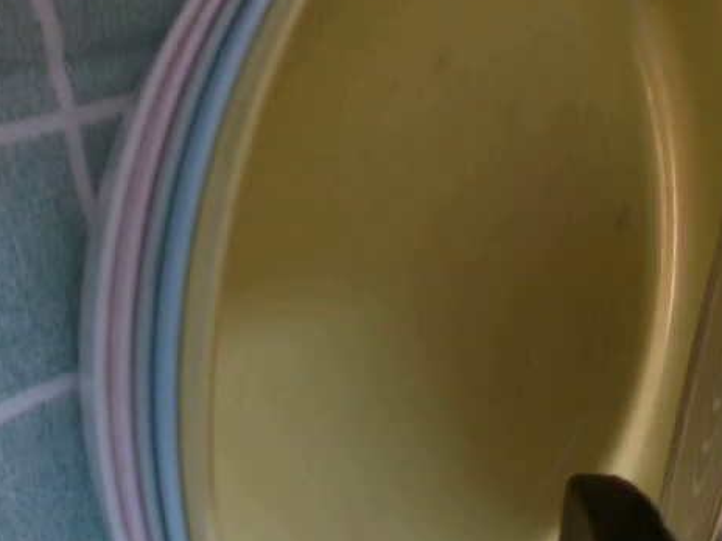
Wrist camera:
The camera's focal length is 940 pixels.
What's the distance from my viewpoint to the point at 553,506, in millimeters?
Roughly 188 mm.
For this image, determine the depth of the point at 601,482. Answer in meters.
Approximately 0.111 m.
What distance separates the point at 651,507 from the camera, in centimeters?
About 10.4 cm.
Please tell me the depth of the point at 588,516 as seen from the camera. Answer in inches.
I'd say 4.0 in.
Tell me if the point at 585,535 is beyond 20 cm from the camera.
No.
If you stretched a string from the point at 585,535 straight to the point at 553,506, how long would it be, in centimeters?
Around 8.9 cm.
